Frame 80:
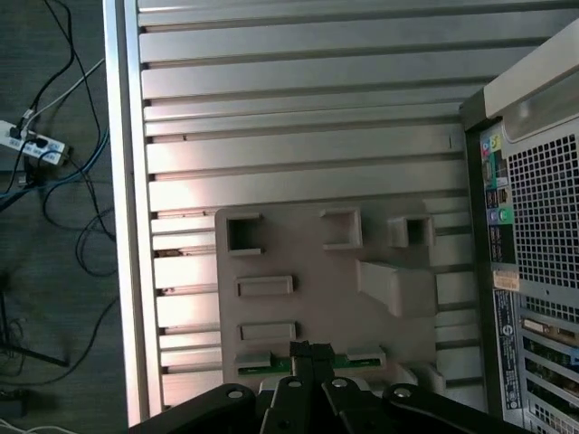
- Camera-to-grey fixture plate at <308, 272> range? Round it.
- Measured from the camera, the grey fixture plate at <308, 272> is 36 centimeters away.
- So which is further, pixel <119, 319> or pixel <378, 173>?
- Of pixel <119, 319> and pixel <378, 173>, the one farther from the camera is pixel <119, 319>.
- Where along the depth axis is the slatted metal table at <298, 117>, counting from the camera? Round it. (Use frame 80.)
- The camera sees the slatted metal table at <298, 117> at a depth of 38 centimeters.
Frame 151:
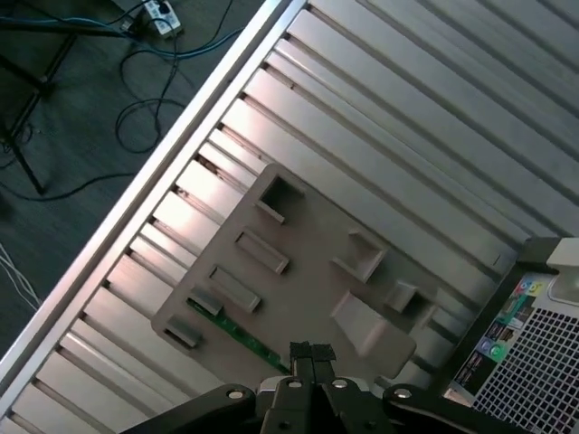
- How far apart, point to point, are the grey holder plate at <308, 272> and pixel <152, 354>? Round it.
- Pixel <152, 354> lies at a distance from the grey holder plate at <308, 272> of about 18 centimeters.
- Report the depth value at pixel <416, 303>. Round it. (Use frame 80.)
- The distance between the lens and pixel <416, 303> is 23 centimeters.
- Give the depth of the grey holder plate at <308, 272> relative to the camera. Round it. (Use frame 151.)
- Seen from the camera, the grey holder plate at <308, 272> lies at a depth of 36 centimeters.
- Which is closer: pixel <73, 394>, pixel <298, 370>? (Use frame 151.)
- Of pixel <298, 370> and pixel <73, 394>, the one nearer the lens is pixel <298, 370>.
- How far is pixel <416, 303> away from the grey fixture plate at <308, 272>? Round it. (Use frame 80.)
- Between pixel <416, 303> and the grey fixture plate at <308, 272>, the distance is 15 centimeters.
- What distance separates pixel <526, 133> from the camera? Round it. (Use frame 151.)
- From the look of it, pixel <526, 133> is 38 centimeters from the camera.
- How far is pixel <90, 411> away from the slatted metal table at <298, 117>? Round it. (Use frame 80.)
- The real-world distance between pixel <90, 411> and the slatted metal table at <298, 117> is approximately 126 centimeters.
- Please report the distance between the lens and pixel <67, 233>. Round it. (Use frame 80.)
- From the lens, pixel <67, 233> is about 118 centimeters away.
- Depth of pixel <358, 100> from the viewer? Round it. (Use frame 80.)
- In camera coordinates, pixel <358, 100> has a depth of 38 centimeters.
